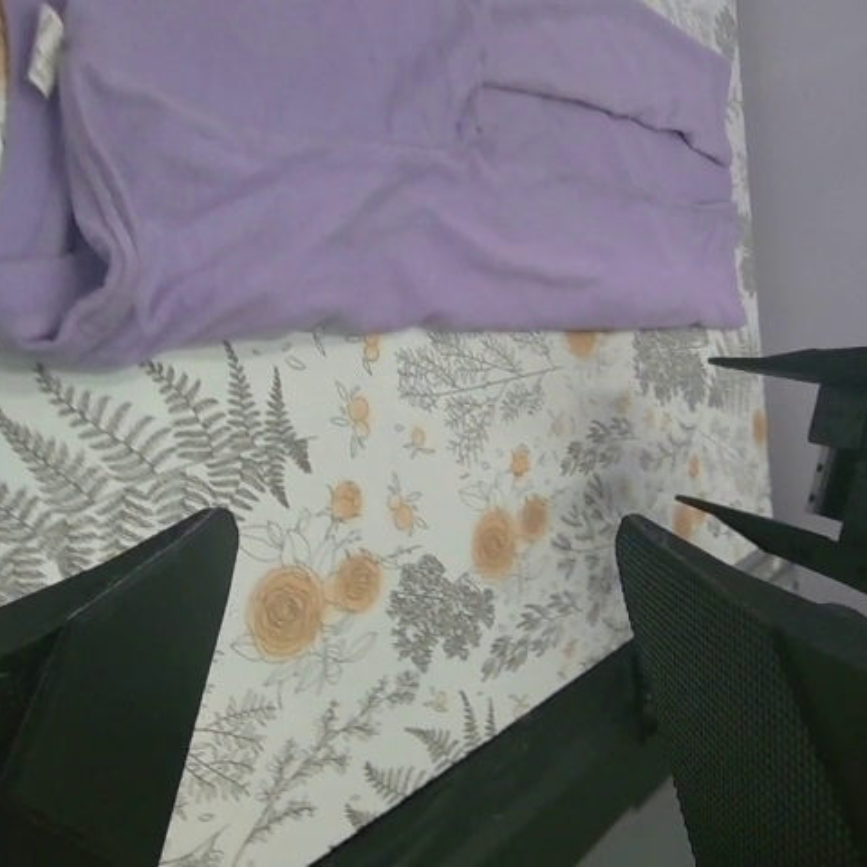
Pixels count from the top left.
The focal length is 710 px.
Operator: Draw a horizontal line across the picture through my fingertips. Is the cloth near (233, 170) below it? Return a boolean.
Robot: false
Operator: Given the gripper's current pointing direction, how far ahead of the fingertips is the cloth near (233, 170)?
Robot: 0.178 metres
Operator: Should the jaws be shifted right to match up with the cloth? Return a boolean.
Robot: false
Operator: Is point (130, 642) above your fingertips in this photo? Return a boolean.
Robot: false
